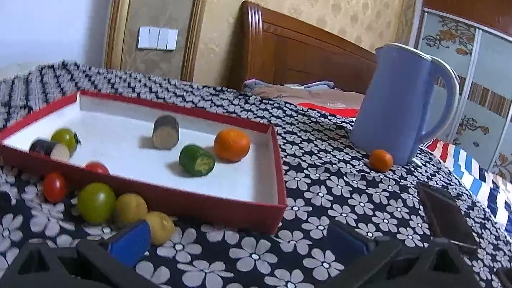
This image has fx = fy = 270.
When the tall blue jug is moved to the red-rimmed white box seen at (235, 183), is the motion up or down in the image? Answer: down
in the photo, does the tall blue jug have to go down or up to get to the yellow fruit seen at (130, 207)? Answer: down
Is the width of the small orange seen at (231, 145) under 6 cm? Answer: Yes.
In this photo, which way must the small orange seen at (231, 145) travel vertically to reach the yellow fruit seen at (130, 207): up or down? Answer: down
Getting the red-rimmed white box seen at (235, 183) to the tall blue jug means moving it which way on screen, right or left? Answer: right
